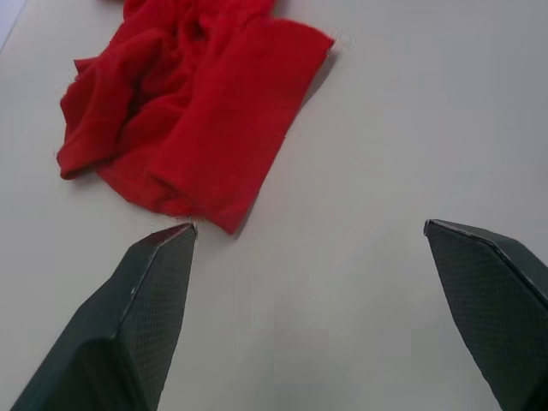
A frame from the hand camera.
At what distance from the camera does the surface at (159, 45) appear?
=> Approx. 0.211 metres
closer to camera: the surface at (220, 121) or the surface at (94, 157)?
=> The surface at (220, 121)
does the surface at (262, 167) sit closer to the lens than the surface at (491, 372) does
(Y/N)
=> N
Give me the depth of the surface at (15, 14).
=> Approx. 0.403 metres
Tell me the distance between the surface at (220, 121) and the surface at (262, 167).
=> Approx. 0.034 metres
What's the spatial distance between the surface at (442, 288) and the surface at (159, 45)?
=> Approx. 0.208 metres
